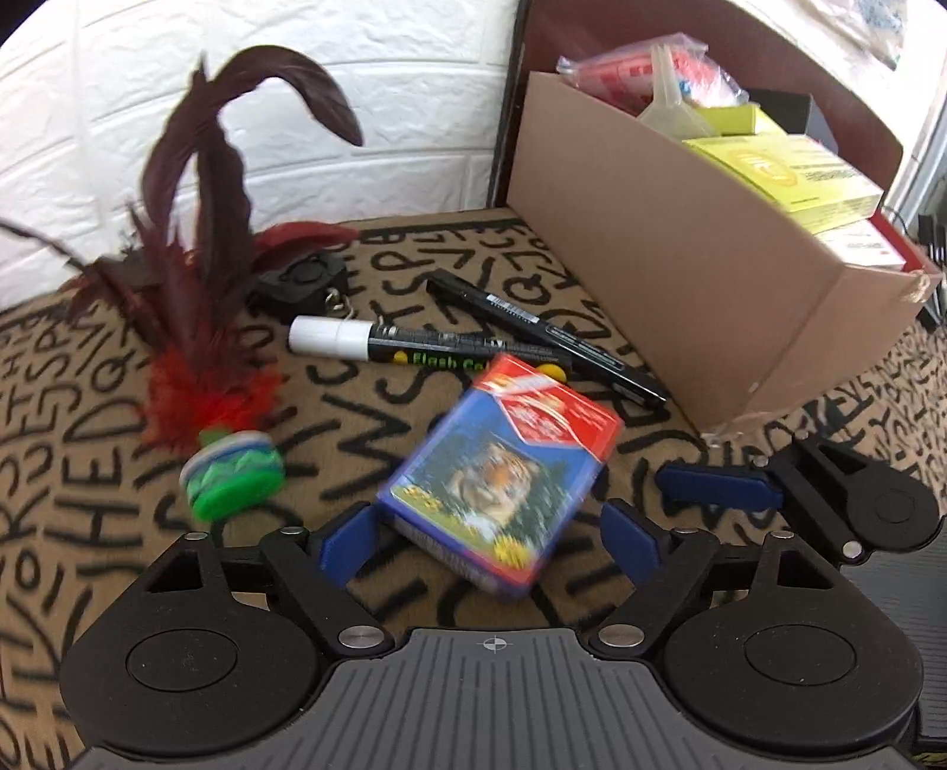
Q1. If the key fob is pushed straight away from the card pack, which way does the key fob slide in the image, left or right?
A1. Left.

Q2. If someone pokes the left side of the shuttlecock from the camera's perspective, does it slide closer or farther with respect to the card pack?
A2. Closer.

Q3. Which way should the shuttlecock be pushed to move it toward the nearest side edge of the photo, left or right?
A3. Left.

